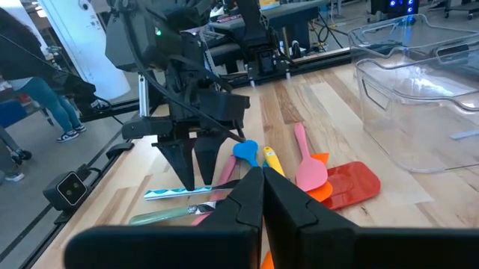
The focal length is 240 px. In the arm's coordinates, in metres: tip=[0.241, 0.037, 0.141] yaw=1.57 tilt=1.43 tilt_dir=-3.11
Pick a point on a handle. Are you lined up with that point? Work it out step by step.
Handle: pixel (300, 131)
Where the gripper would land if lowered straight down: below the picture
Offset right in the picture: about 0.061 m
Offset up in the picture: about 0.296 m
Picture right, in the arm's axes = (cos(yaw), sin(yaw)) = (cos(1.57), sin(1.57)) = (0.001, 1.000)
Picture up, in the arm's axes = (-sin(yaw), cos(yaw)) = (-1.000, 0.001)
Move = offset right * picture right + offset up * picture up = 0.061 * (0.001, 1.000) + 0.296 * (-1.000, 0.001) = (-0.296, 0.061) m
Target = tip + move = (0.241, 0.037) + (-0.296, 0.061) = (-0.055, 0.098) m
Length of the move = sqrt((-0.296)^2 + 0.061^2) = 0.302 m
Lined up (within 0.02 m)? 0.302 >= 0.02, so no
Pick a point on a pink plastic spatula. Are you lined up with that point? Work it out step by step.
Pink plastic spatula: pixel (311, 172)
Where the gripper would land if lowered straight down: below the picture
Offset right in the picture: about 0.049 m
Offset up in the picture: about 0.158 m
Picture right, in the arm's axes = (cos(yaw), sin(yaw)) = (cos(1.57), sin(1.57)) = (0.001, 1.000)
Picture up, in the arm's axes = (-sin(yaw), cos(yaw)) = (-1.000, 0.001)
Move = offset right * picture right + offset up * picture up = 0.049 * (0.001, 1.000) + 0.158 * (-1.000, 0.001) = (-0.158, 0.049) m
Target = tip + move = (0.241, 0.037) + (-0.158, 0.049) = (0.083, 0.086) m
Length of the move = sqrt((-0.158)^2 + 0.049^2) = 0.165 m
Lined up (within 0.02 m)? 0.165 >= 0.02, so no
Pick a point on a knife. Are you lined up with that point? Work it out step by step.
Knife: pixel (202, 208)
Where the gripper would land if lowered straight down: below the picture
Offset right in the picture: about -0.098 m
Offset up in the picture: about 0.147 m
Picture right, in the arm's axes = (cos(yaw), sin(yaw)) = (cos(1.57), sin(1.57)) = (0.001, 1.000)
Picture up, in the arm's axes = (-sin(yaw), cos(yaw)) = (-1.000, 0.001)
Move = offset right * picture right + offset up * picture up = -0.098 * (0.001, 1.000) + 0.147 * (-1.000, 0.001) = (-0.147, -0.098) m
Target = tip + move = (0.241, 0.037) + (-0.147, -0.098) = (0.094, -0.061) m
Length of the move = sqrt((-0.147)^2 + (-0.098)^2) = 0.177 m
Lined up (within 0.02 m)? 0.177 >= 0.02, so no
